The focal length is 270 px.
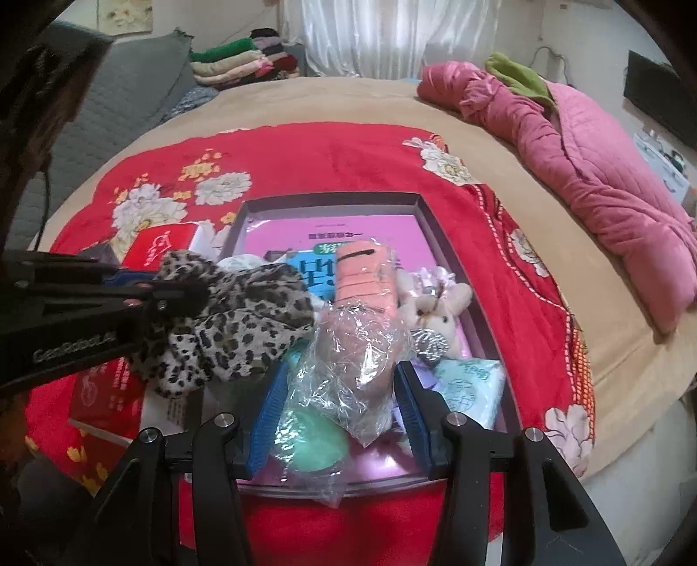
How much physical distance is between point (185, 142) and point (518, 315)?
77.6 centimetres

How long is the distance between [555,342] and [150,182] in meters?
0.740

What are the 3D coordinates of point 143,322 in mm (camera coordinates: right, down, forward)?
(-72, 9, 78)

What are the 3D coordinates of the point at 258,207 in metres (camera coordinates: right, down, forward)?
(-0.105, -0.112, 0.310)

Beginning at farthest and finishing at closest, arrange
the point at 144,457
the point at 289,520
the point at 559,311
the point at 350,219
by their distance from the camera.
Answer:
1. the point at 350,219
2. the point at 559,311
3. the point at 289,520
4. the point at 144,457

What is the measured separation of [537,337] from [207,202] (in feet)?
1.566

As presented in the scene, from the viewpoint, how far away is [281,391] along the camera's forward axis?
0.106m

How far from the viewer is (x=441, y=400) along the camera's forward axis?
0.283 ft

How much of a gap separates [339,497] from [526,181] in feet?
2.134

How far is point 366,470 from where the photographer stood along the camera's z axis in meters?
0.155

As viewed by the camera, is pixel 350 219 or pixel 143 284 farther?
pixel 350 219

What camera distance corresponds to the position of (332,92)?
2.971ft

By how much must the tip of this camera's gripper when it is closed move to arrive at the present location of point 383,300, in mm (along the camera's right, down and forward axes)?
(23, -35, 35)

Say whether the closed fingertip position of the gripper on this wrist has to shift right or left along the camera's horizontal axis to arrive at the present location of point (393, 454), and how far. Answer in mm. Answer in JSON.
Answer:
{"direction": "right", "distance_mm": 33}

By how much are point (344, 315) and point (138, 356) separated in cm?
11.3

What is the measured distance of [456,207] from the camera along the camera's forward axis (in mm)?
338

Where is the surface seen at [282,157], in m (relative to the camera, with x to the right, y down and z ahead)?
(-0.114, -0.263, 0.446)

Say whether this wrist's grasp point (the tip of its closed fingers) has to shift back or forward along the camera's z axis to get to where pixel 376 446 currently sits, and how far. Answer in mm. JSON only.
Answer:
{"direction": "forward", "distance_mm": 37}

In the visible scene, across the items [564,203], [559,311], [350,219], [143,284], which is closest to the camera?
[143,284]

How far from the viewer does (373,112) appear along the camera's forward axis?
2.240 ft

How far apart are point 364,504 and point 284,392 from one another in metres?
0.113

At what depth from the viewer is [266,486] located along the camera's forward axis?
5.50 inches

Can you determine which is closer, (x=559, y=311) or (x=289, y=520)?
(x=289, y=520)

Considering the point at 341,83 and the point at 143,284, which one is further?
the point at 341,83

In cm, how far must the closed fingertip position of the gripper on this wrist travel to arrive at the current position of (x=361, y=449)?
7.8

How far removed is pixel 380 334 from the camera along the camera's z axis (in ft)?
0.405

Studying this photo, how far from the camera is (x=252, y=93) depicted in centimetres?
98.7
